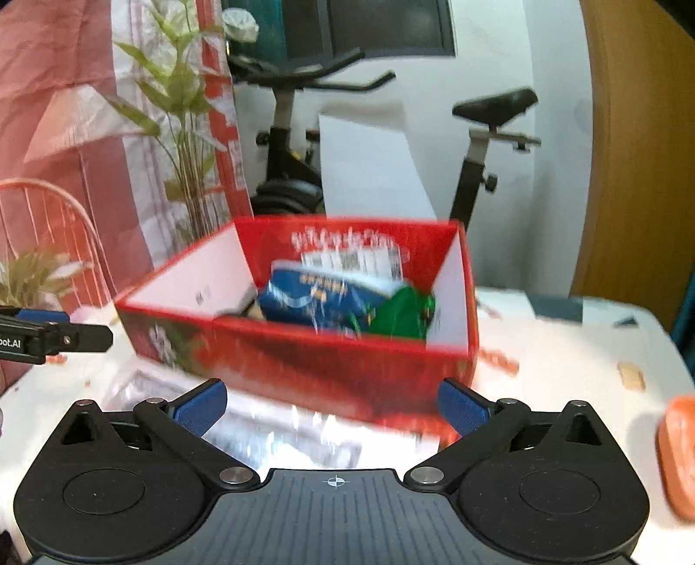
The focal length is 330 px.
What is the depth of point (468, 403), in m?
0.11
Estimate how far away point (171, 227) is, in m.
0.68
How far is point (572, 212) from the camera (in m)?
0.59
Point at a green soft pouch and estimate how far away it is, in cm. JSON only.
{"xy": [402, 313], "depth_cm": 29.7}
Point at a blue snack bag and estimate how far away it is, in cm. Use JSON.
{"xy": [313, 300], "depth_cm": 34.9}
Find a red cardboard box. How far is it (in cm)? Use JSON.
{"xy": [304, 361], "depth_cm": 20.3}
